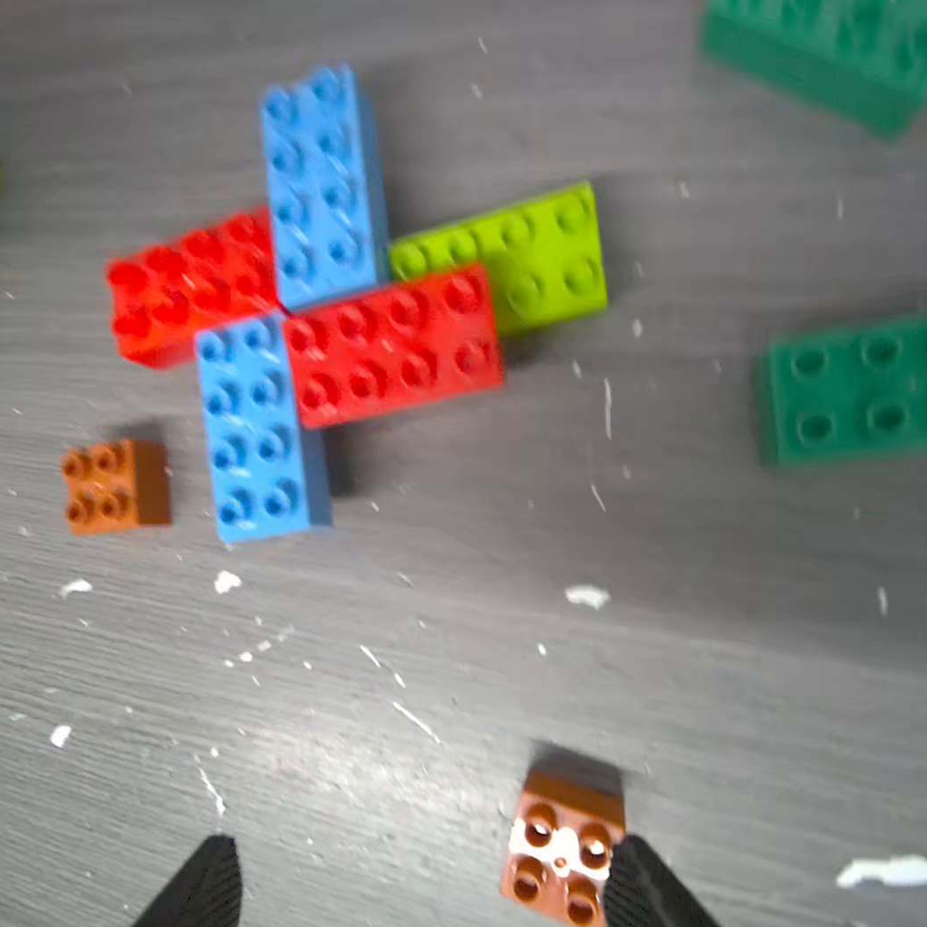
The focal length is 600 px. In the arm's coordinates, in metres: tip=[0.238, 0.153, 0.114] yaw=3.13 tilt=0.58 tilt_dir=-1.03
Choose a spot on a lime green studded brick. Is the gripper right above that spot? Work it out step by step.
Lime green studded brick: at (537, 240)
Where the gripper would land: (541, 697)
Error right in the image ~ 0.002 m
Error up in the image ~ 0.131 m
Image right, in the arm's axes = (cos(yaw), sin(yaw)) = (cos(3.13), sin(3.13)) = (-1.000, 0.012)
Image up, in the arm's axes = (-sin(yaw), cos(yaw)) = (-0.012, -1.000)
Move = error right * image right + error up * image up = 0.002 * (-1.000, 0.012) + 0.131 * (-0.012, -1.000) = (-0.004, -0.131) m
New position = tip + move = (0.238, 0.153) + (-0.004, -0.131) = (0.234, 0.022) m
Length of the move = sqrt((-0.004)**2 + (-0.131)**2) = 0.131 m
Lined up (within 0.02 m)? 0.131 >= 0.02, so no
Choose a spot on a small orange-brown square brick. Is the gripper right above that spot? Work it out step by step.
Small orange-brown square brick: at (567, 830)
Where the gripper would land: (541, 697)
Error right in the image ~ 0.010 m
Error up in the image ~ -0.032 m
Image right, in the arm's axes = (cos(yaw), sin(yaw)) = (cos(3.13), sin(3.13)) = (-1.000, 0.012)
Image up, in the arm's axes = (-sin(yaw), cos(yaw)) = (-0.012, -1.000)
Move = error right * image right + error up * image up = 0.010 * (-1.000, 0.012) + (-0.032) * (-0.012, -1.000) = (-0.010, 0.032) m
New position = tip + move = (0.238, 0.153) + (-0.010, 0.032) = (0.228, 0.185) m
Length of the move = sqrt((-0.010)**2 + 0.032**2) = 0.034 m
Lined up (within 0.02 m)? 0.034 >= 0.02, so no
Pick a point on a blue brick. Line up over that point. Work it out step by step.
Blue brick: at (266, 454)
Where the gripper would land: (541, 697)
Error right in the image ~ -0.079 m
Error up in the image ~ 0.072 m
Image right, in the arm's axes = (cos(yaw), sin(yaw)) = (cos(3.13), sin(3.13)) = (-1.000, 0.012)
Image up, in the arm's axes = (-sin(yaw), cos(yaw)) = (-0.012, -1.000)
Move = error right * image right + error up * image up = -0.079 * (-1.000, 0.012) + 0.072 * (-0.012, -1.000) = (0.078, -0.073) m
New position = tip + move = (0.238, 0.153) + (0.078, -0.073) = (0.316, 0.080) m
Length of the move = sqrt(0.078**2 + (-0.073)**2) = 0.107 m
Already lined up (within 0.02 m)? 0.107 >= 0.02, so no
